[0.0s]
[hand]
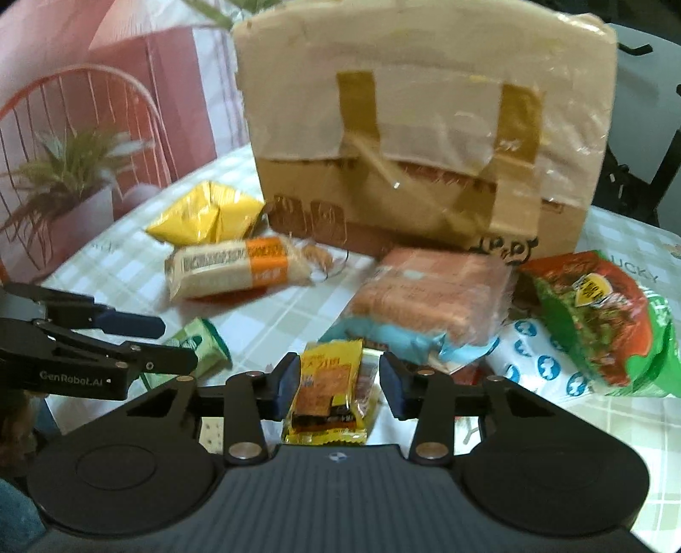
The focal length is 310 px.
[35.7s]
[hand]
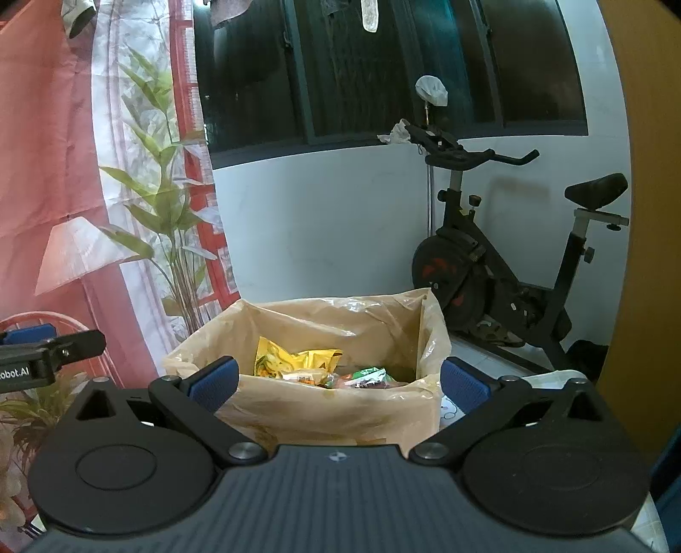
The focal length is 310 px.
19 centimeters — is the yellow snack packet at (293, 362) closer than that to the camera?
No.
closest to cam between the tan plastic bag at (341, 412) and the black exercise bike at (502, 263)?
The tan plastic bag.
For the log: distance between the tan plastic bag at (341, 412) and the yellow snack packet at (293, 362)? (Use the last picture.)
19.3 centimeters.
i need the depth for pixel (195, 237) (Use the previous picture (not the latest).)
26.0 centimeters.
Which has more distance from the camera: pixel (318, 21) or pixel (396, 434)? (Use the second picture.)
Pixel (318, 21).
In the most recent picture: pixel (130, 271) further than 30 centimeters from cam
Yes.
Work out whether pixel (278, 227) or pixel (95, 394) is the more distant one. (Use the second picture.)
Pixel (278, 227).
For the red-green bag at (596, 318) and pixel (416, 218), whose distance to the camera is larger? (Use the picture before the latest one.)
Pixel (416, 218).
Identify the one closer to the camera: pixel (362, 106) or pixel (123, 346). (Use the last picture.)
Pixel (123, 346).
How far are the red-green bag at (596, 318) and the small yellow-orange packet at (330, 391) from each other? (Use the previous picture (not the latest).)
15.6 centimeters.
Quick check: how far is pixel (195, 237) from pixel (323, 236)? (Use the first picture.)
12.1 centimeters.
